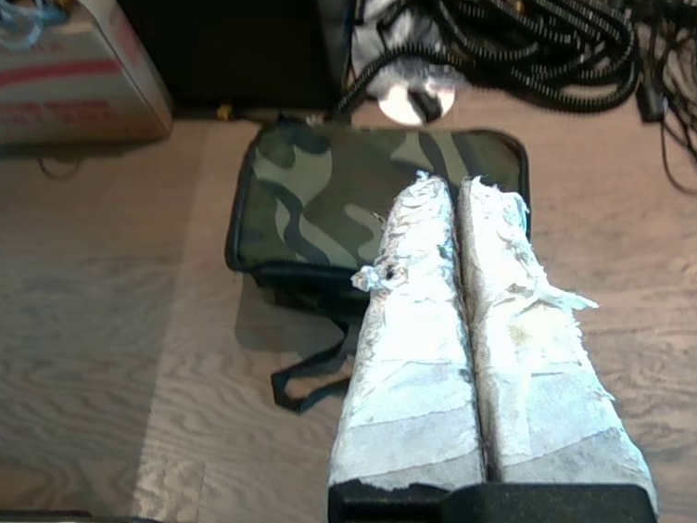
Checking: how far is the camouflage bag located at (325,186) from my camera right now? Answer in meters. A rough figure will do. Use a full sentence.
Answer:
From the viewpoint of this photo, the camouflage bag located at (325,186) is 0.65 meters away.
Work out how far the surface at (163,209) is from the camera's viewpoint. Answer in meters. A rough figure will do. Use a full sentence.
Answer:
Relative to the camera, the surface at (163,209) sits at a depth of 0.88 meters.
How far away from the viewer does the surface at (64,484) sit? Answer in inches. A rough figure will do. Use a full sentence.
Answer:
Along the camera's viewing axis, the surface at (64,484) is 29 inches out.
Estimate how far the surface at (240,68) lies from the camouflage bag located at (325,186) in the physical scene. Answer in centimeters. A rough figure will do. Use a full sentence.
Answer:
The vector from the camouflage bag located at (325,186) to the surface at (240,68) has a length of 30 centimeters.
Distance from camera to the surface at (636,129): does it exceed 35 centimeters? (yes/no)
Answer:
Yes.
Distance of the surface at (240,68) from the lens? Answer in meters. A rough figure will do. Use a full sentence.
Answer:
The surface at (240,68) lies at roughly 0.84 meters from the camera.
